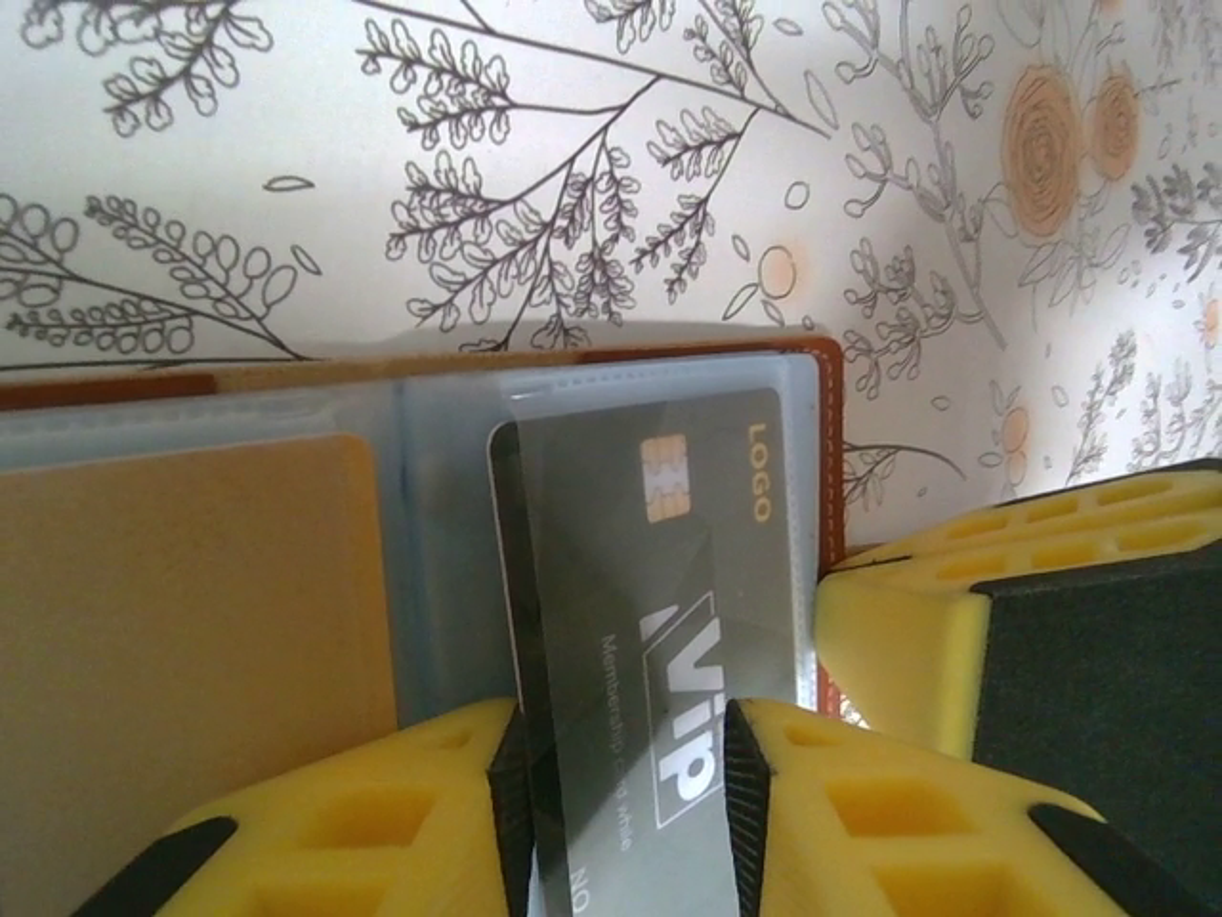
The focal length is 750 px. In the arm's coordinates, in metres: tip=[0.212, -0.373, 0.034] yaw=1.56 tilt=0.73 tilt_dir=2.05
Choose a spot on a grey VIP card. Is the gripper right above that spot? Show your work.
Grey VIP card: at (642, 520)
Spot straight below the gripper: (608, 718)
Gap right in the image ≈ 0.007 m
Gap up in the image ≈ 0.025 m
Image right, in the arm's axes = (cos(yaw), sin(yaw)) = (cos(1.56), sin(1.56)) = (0.011, 1.000)
Image up, in the arm's axes = (-sin(yaw), cos(yaw)) = (-1.000, 0.011)
Move = gap right × image right + gap up × image up = 0.007 × (0.011, 1.000) + 0.025 × (-1.000, 0.011) = (-0.025, 0.007) m
Target = tip + move = (0.212, -0.373) + (-0.025, 0.007) = (0.187, -0.366) m
Distance to move = √((-0.025)² + 0.007²) = 0.026 m
Lined up (within 0.02 m)? 0.026 ≥ 0.02, so no
